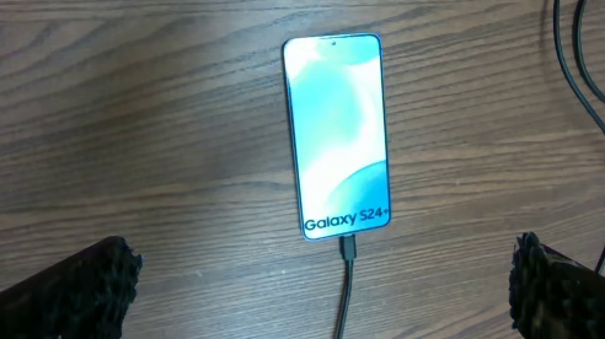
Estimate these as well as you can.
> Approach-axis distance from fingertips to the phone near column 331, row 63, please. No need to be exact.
It's 0.22 metres.
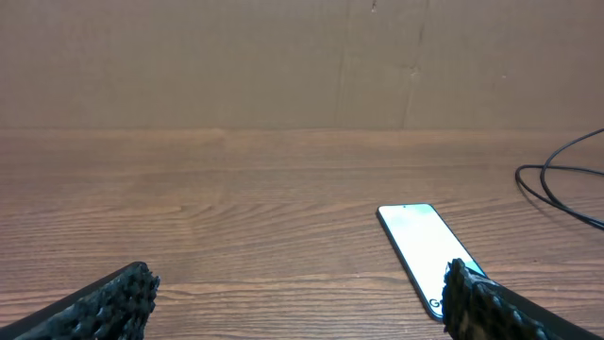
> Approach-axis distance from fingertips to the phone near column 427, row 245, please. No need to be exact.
It's 0.20 metres.
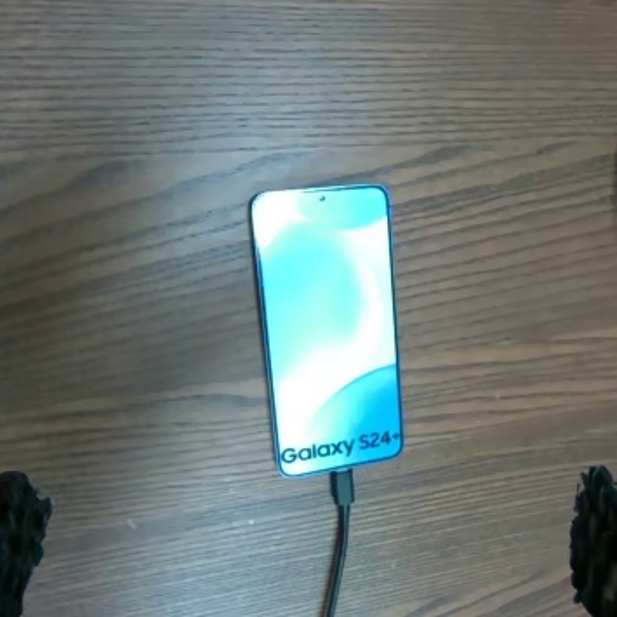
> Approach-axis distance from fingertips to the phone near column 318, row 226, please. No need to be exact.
It's 0.22 metres.
